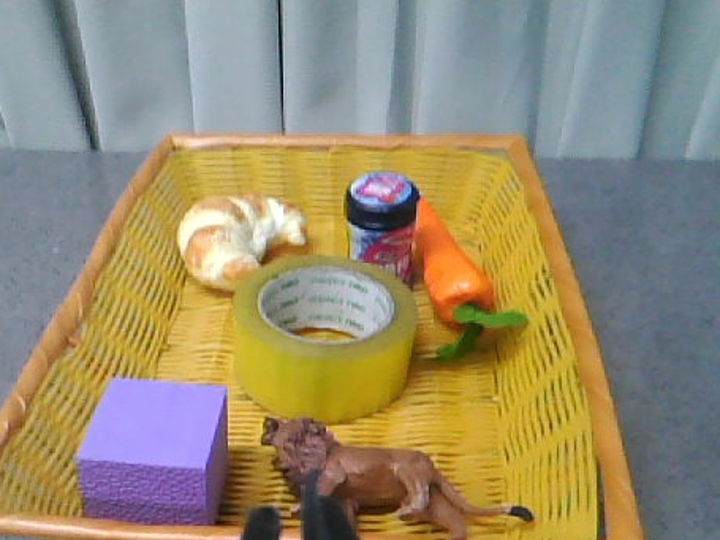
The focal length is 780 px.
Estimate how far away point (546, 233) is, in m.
0.493
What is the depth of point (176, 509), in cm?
35.8
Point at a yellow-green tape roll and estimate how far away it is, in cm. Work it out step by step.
Location: (328, 380)
Edges: (234, 338), (413, 338)
Span in the image = 413 − 234 = 179 px
Actual span ≈ 10.3 cm
Depth = focal length × actual span / span in the image = 780 × 10.3 / 179 = 44.9 cm
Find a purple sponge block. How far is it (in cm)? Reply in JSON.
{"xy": [152, 456], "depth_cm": 34.9}
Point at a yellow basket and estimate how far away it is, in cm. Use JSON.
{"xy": [515, 420], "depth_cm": 43.2}
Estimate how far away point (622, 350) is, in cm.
51.0
